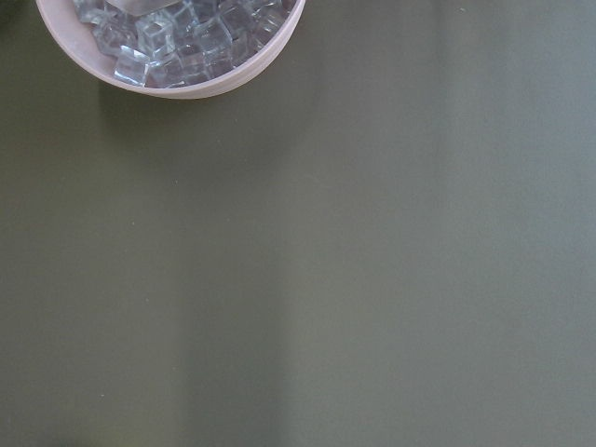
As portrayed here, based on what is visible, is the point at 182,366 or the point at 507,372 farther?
the point at 182,366

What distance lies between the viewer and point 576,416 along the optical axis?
351 mm

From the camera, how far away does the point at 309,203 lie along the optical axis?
1.226 ft

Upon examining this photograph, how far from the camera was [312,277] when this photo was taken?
0.372m

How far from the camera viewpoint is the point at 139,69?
328 mm

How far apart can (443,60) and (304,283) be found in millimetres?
224

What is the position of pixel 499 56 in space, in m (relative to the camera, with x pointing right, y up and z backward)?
(0.168, 0.139, -0.361)

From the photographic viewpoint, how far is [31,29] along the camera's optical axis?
0.400 m

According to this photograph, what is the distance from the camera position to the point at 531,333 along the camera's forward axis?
13.98 inches

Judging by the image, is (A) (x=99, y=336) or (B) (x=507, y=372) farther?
(A) (x=99, y=336)

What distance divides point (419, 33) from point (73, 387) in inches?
17.29

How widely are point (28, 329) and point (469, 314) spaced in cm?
39.4

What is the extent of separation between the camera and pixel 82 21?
329 mm

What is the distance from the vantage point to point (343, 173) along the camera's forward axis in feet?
1.218

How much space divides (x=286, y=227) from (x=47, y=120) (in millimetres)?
242

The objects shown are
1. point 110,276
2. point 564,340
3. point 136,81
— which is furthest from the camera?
point 110,276

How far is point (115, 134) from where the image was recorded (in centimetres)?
39.0

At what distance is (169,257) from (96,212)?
0.080m

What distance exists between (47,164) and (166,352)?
0.204 m

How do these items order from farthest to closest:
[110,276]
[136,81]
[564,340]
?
[110,276] → [564,340] → [136,81]

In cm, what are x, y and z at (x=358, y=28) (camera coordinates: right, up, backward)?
(5.2, 16.7, -37.2)

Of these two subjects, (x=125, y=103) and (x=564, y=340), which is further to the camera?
(x=125, y=103)

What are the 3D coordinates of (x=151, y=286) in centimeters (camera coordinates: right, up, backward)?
(-13.2, -5.7, -38.5)
